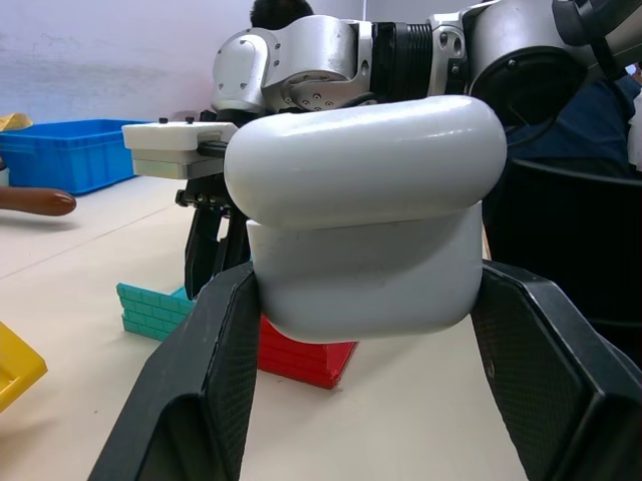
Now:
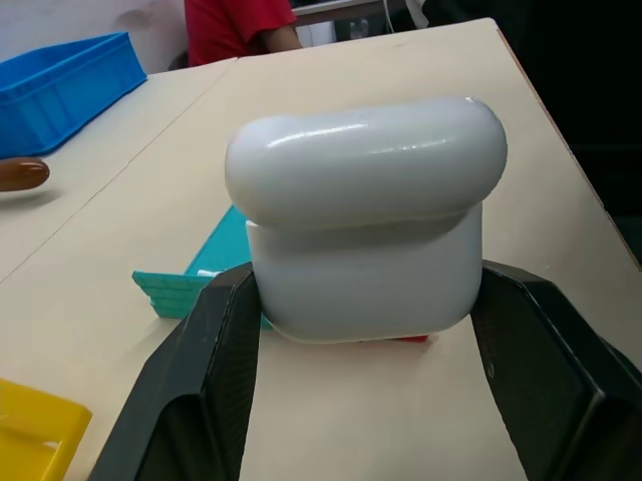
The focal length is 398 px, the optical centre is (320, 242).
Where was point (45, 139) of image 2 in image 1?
[80, 184]
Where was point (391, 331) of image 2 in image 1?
on the gripper
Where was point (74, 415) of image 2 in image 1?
[34, 364]
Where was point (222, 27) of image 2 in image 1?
hidden
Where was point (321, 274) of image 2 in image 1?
moved
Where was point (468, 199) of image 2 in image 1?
on the gripper
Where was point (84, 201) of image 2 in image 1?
[94, 236]
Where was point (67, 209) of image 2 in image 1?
[78, 238]
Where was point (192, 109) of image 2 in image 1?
hidden
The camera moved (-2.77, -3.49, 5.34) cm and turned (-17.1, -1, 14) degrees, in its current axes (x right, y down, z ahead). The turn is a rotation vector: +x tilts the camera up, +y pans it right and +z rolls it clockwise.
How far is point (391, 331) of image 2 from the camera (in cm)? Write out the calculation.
Match in image 1: it moves with the camera, so can't triangulate
Depth by eye ≈ 8.5 cm
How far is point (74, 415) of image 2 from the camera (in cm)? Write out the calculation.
Match in image 1: (34, 364)
Lens distortion: small
With the camera's turn undone = (34, 364) rotated by (17.1, 1, -14) degrees = (84, 301)
Parallax in y = 301 - 415 = -114 px
Pixels from centre = 301 - 242 = 59 px
Depth = (focal length * move down - pixels from centre * move ahead) / parallax = (398 * (-3.49) - 59 * 5.34) / (-114) = (-1389.02 - 315.06) / (-114) = -1704.08 / (-114) = 14.9 cm
